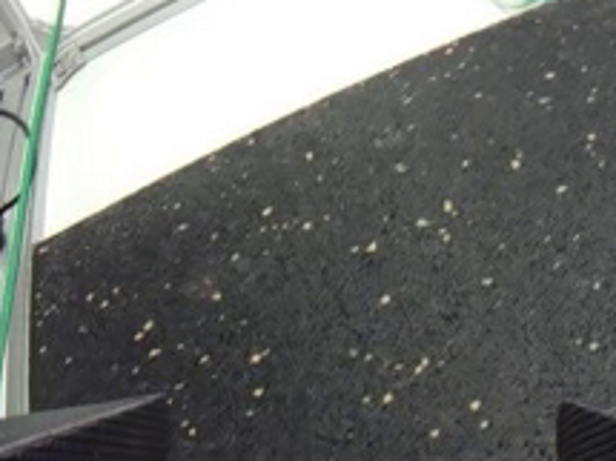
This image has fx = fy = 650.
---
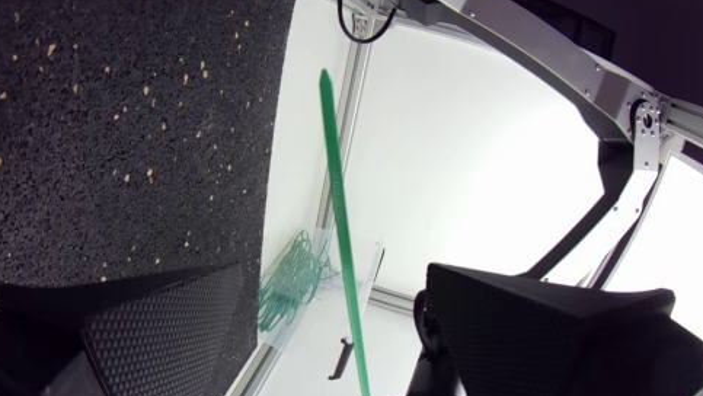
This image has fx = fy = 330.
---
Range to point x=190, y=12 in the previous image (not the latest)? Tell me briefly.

It's 75 centimetres away.

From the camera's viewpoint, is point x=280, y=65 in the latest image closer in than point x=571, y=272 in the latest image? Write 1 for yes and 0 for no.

0

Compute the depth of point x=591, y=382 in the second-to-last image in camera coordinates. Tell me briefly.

The camera is 27 centimetres from point x=591, y=382 in the second-to-last image.

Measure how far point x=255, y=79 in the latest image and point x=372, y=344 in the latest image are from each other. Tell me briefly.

71 centimetres or so.

